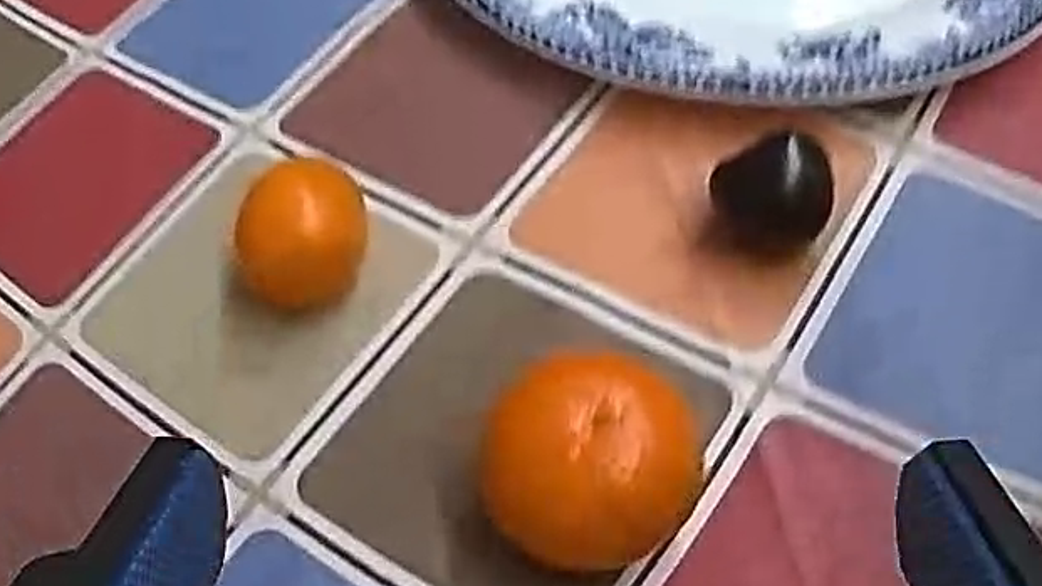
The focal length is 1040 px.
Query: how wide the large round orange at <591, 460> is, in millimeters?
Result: 42 millimeters
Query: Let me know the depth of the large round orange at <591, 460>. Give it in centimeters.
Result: 17.1 centimeters
